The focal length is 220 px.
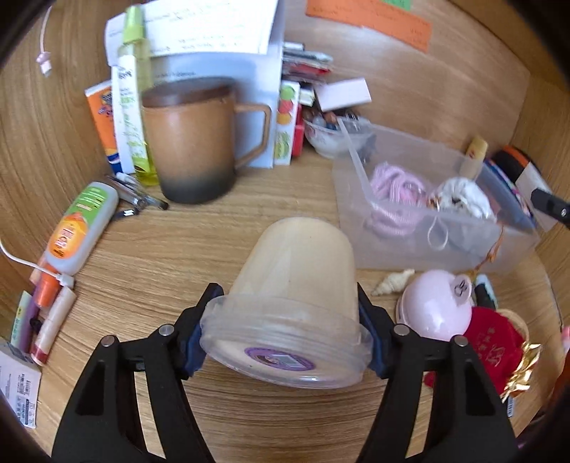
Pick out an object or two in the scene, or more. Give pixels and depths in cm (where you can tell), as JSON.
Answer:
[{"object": "pink round case", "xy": [435, 306], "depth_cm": 11.2}, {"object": "brown mug", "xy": [192, 142], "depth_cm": 15.9}, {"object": "translucent plastic jar", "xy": [303, 278], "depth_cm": 7.9}, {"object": "bin", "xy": [506, 246]}, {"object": "white pouch", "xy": [463, 196], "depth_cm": 16.6}, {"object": "pink cord", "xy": [392, 192]}]

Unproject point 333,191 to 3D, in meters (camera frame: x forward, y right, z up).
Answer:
(0.247, 0.057, 0.045)

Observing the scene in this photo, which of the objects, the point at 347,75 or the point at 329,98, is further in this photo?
the point at 347,75

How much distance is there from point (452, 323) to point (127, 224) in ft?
0.951

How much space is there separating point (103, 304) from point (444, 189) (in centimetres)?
34.8

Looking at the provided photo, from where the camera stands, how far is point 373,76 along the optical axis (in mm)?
267

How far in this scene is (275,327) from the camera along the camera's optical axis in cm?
6.4

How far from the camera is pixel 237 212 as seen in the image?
0.207 metres

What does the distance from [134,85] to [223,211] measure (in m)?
0.163

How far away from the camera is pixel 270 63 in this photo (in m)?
0.170

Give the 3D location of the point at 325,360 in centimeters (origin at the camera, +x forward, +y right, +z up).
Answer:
(6.2, 1.4, -4.3)

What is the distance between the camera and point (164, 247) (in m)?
0.170

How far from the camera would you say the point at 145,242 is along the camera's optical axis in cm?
17.0

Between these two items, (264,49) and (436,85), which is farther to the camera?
(436,85)

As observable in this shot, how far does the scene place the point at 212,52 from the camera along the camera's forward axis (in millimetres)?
158

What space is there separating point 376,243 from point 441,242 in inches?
2.30

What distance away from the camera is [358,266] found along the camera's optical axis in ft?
0.568

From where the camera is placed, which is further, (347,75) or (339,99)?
(347,75)
